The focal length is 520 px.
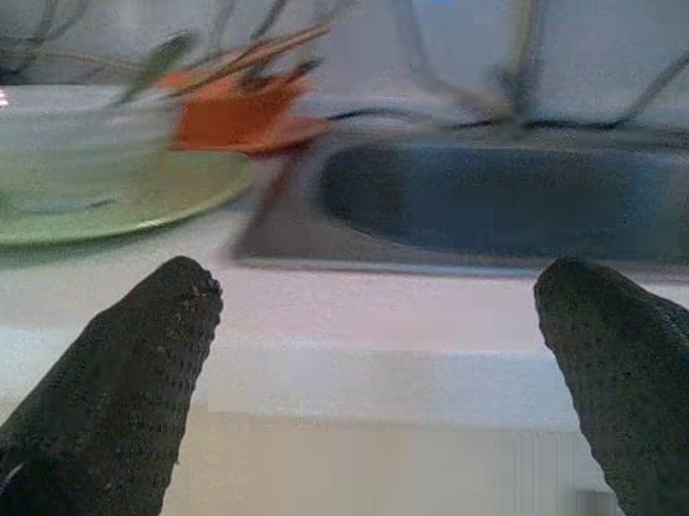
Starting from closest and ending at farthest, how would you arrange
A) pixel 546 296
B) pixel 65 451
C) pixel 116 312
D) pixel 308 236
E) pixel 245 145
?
pixel 65 451, pixel 116 312, pixel 546 296, pixel 308 236, pixel 245 145

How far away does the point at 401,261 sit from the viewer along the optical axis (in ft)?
0.87

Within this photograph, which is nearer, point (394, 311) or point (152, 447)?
point (152, 447)

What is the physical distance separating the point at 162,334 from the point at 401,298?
0.17 metres

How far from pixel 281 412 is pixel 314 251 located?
0.09 meters

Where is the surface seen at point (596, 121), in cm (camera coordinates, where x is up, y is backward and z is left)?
(18.1, -68.2, -33.4)

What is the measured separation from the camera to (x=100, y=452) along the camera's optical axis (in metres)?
0.06

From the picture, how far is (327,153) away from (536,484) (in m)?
0.38

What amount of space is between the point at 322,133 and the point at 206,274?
1.535 ft

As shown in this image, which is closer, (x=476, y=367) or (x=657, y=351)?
(x=657, y=351)

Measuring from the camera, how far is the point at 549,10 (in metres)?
0.64

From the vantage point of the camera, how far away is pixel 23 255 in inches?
10.08

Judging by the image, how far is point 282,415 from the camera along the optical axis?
22.3cm

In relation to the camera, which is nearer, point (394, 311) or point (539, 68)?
point (394, 311)

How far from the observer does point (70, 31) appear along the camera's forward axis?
65.7 centimetres

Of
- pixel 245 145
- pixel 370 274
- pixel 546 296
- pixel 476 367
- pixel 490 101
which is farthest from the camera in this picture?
pixel 490 101

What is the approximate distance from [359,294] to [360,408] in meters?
0.05

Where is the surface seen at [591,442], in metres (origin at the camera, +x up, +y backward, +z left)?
(-0.030, -0.085, -0.040)

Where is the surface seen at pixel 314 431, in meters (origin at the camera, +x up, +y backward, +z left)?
(-0.078, -0.233, 0.014)

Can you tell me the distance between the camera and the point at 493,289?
0.795 feet

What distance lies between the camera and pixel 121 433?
0.07m

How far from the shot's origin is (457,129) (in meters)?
0.67

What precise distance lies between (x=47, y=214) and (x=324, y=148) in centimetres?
30.9
